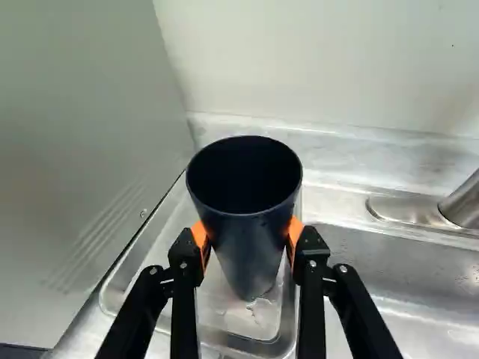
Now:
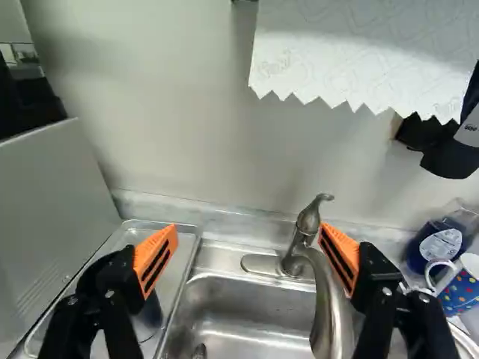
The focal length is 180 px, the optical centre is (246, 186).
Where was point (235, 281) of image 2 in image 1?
[365, 232]
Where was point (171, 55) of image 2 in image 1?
out of view
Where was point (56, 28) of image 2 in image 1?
out of view
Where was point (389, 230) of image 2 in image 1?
out of view
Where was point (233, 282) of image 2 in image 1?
[360, 233]
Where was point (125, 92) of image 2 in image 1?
out of view
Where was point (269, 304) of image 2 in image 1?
[406, 268]
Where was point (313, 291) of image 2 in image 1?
out of view
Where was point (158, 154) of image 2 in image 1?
[246, 36]
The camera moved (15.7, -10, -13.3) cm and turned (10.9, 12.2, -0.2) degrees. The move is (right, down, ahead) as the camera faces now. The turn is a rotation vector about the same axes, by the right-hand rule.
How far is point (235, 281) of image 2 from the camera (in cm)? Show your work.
In image 1: (365, 232)
Lens distortion: small
Without the rotation = (365, 232) rotated by (-10.9, -12.2, 0.2) degrees = (321, 264)
Shift in x = 321 − 235 = 86 px
Pixels from centre = 321 − 246 = 75 px
Depth = (focal length × move right − pixels from centre × move ahead) / shift = (180 × 15.7 − 75 × (-13.3)) / 86 = (2826 − (-997.5)) / 86 = 3823.5 / 86 = 44.5 cm
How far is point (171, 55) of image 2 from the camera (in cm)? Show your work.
In image 1: out of view, so can't triangulate
Depth ≈ 32.5 cm
